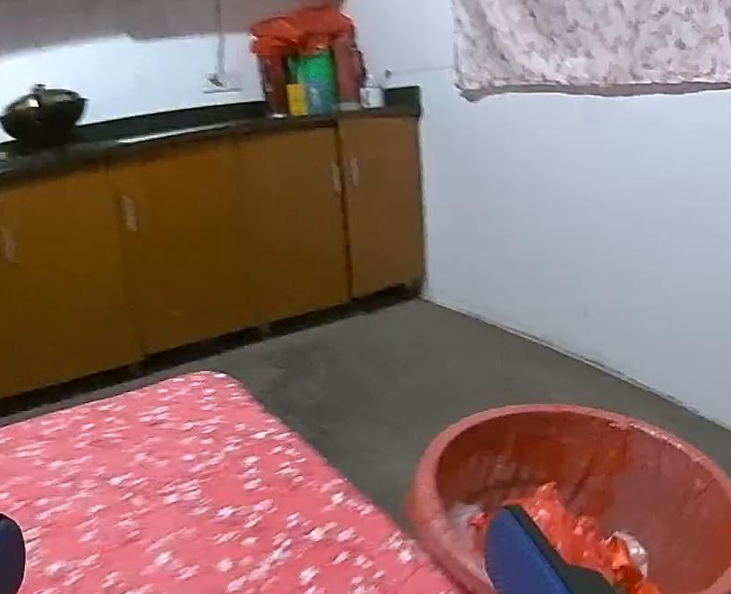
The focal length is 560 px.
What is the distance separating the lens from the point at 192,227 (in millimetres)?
1713

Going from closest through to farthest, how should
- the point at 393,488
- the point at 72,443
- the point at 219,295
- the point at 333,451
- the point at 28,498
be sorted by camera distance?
the point at 28,498 < the point at 72,443 < the point at 393,488 < the point at 333,451 < the point at 219,295

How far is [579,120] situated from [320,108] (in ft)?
3.290

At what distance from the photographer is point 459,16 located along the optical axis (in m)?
1.748

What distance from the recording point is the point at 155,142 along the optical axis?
1585 mm

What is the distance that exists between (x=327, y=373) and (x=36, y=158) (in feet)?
3.663

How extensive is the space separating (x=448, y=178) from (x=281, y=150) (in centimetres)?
63.7

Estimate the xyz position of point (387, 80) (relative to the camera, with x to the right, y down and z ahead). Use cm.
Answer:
(11.7, -89.9, 220.6)

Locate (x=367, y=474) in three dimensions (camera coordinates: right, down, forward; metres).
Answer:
(0.012, 0.401, 1.227)

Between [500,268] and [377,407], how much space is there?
74.6 centimetres

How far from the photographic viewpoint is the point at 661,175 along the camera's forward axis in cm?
133.2

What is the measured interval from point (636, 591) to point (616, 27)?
142.2 cm

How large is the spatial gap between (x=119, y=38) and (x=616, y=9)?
5.882 feet

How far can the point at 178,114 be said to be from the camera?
2.120m

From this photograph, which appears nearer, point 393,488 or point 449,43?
point 393,488

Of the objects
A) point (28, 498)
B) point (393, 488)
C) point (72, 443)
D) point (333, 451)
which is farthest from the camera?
point (333, 451)

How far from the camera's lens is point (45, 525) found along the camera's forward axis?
342mm

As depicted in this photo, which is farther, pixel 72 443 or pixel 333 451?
pixel 333 451

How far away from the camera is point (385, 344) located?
1899 millimetres

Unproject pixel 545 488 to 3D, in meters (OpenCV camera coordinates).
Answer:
(0.134, 0.132, 0.369)

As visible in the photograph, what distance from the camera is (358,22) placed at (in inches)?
88.27

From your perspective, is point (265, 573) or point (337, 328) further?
point (337, 328)

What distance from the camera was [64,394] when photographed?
1609 mm
